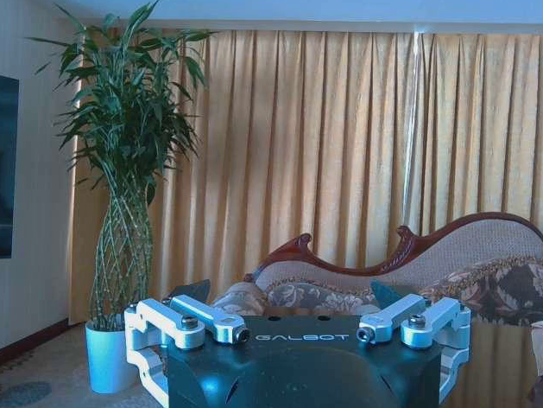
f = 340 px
Q: Measure the straight-line distance from the surface at (273, 77) to the surface at (409, 137).
A: Approximately 1.09 meters
Q: depth of the surface at (481, 82)
A: Approximately 2.44 meters
Q: How far into the scene is the surface at (390, 235), counting from the camera?
A: Approximately 2.44 meters
Q: What's the depth to the surface at (8, 163)?
A: Approximately 1.78 meters
Q: Need depth of the surface at (419, 220) from the camera.
A: Approximately 2.44 meters
Q: How much distance lies between the surface at (390, 235) and the surface at (8, 163), point to point?
A: Approximately 2.38 meters
Q: How far away does the surface at (409, 137) sit from the point where this was shot?
A: Approximately 2.44 meters
